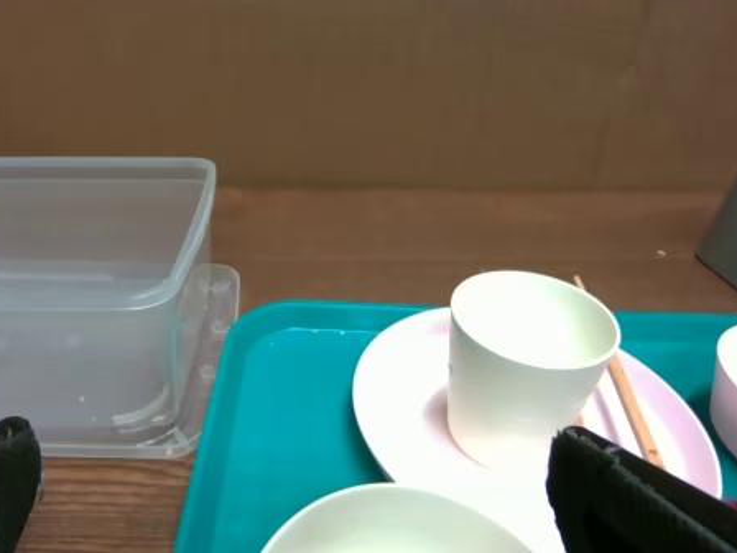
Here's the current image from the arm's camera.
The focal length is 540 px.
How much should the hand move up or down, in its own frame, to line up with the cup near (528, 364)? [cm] Move 7 centimetres down.
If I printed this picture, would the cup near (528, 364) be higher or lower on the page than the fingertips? In the picture, the cup near (528, 364) appears higher than the fingertips.
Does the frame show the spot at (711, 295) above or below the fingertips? The spot at (711, 295) appears above the fingertips in the frame.
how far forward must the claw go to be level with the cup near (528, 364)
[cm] The cup near (528, 364) is 11 centimetres ahead.
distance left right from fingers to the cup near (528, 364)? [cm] For the cup near (528, 364): 10 centimetres right.
